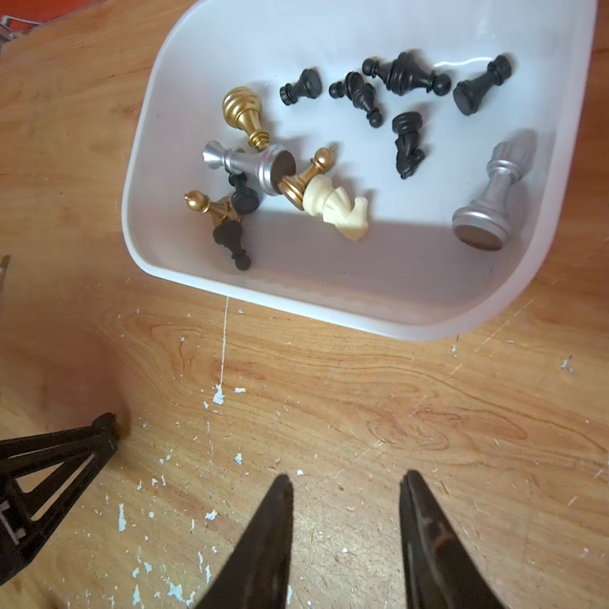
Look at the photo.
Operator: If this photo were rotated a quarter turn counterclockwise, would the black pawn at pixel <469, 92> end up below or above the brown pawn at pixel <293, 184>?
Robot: above
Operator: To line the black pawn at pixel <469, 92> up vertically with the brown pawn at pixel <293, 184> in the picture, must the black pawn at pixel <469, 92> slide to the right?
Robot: no
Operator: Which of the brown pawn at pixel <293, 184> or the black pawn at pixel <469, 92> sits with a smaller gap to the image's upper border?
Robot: the black pawn
